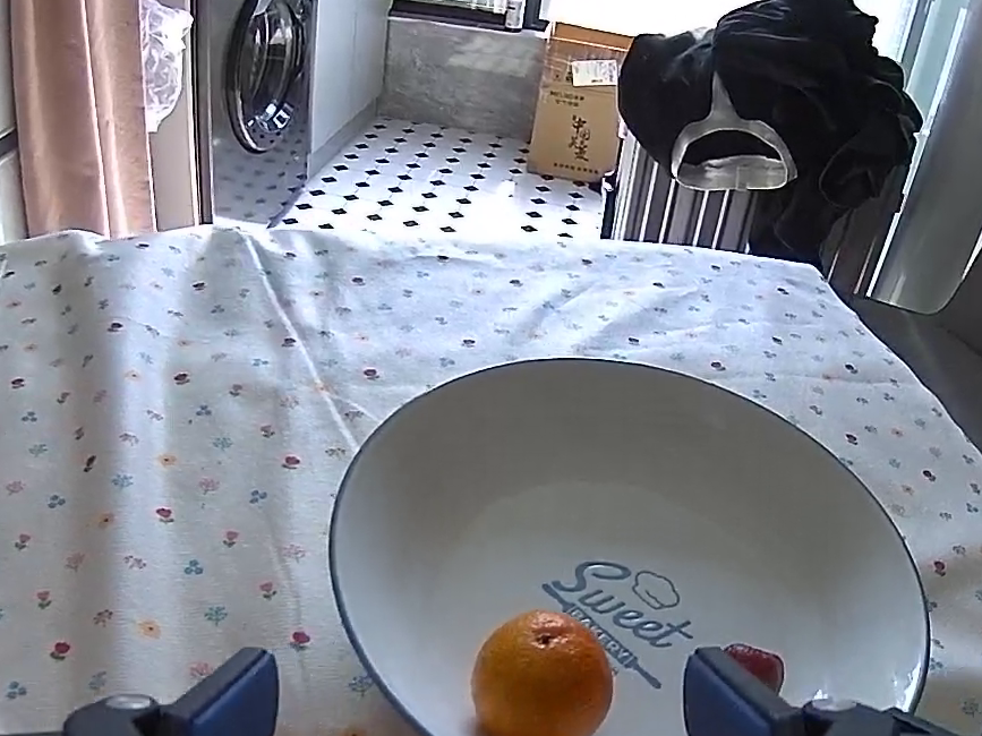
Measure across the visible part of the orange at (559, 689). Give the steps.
Physical size ≈ 4.1 cm
Opposite edges: (474, 668), (611, 702)
Size in the image = √((611 − 474)² + (702 − 668)²) = 141 px
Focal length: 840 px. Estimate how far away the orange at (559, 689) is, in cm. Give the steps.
Depth = focal length × physical size ÷ size in the image = 840 × 4.1 ÷ 141 = 24.4 cm
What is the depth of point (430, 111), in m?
2.701
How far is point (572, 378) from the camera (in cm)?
34.3
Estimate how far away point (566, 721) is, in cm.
23.2
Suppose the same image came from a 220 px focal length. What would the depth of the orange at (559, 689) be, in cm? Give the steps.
Depth = focal length × physical size ÷ size in the image = 220 × 4.1 ÷ 141 = 6.4 cm
